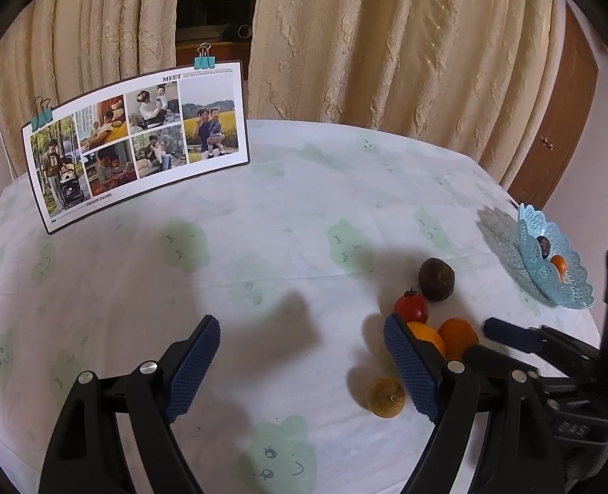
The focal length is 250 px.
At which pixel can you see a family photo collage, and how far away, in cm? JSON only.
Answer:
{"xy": [137, 143], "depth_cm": 21.6}

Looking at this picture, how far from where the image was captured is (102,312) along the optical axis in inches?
5.65

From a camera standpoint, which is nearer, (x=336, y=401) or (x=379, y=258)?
(x=336, y=401)

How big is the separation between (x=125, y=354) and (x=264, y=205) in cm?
19.5

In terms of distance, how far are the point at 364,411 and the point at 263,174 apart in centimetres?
27.5

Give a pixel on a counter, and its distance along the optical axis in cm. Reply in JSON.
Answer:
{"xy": [304, 194], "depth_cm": 28.0}

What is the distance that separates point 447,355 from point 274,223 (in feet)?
0.64

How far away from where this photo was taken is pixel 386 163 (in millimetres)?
374

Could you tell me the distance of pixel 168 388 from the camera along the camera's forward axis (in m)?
0.06

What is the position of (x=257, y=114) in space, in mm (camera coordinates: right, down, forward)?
(-122, -351, 576)

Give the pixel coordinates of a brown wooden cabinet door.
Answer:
[559, 119]

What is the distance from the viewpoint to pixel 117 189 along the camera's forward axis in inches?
8.77

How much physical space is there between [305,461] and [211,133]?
1.097 feet

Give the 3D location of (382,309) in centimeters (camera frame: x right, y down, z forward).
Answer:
(6.5, 5.1, 19.0)

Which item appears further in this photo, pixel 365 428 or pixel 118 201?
pixel 118 201

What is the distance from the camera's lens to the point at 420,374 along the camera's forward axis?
72 millimetres

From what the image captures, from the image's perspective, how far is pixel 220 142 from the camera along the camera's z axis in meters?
0.28

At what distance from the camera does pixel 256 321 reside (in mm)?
168

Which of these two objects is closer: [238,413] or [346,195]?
[238,413]

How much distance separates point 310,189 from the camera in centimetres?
28.9
